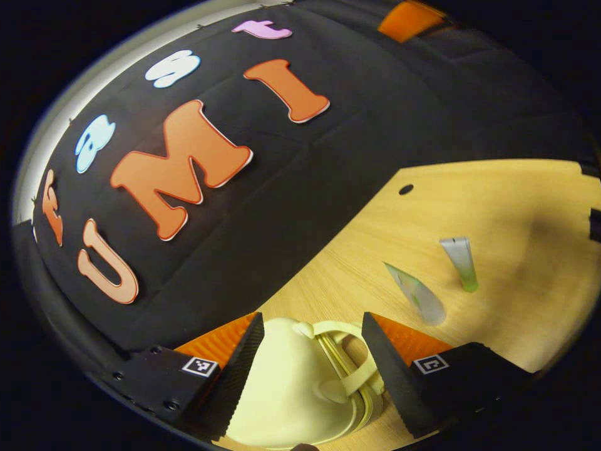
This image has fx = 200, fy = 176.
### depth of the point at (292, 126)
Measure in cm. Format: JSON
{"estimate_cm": 52.4}

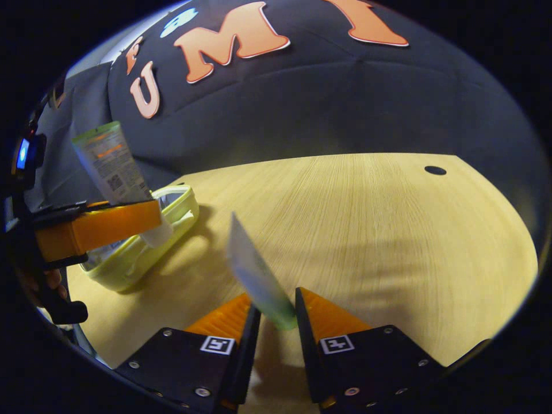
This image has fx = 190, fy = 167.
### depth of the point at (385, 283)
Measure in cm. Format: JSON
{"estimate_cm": 15.8}

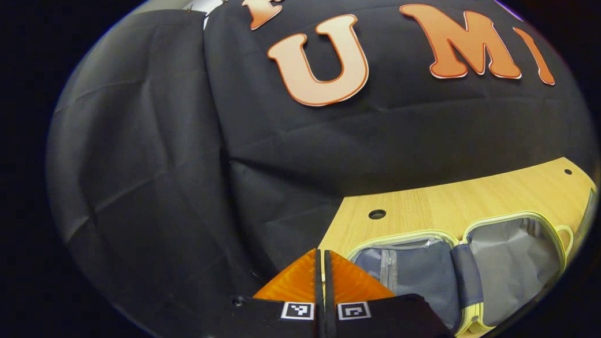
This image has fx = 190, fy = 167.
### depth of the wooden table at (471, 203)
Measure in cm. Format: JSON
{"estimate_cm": 35.1}

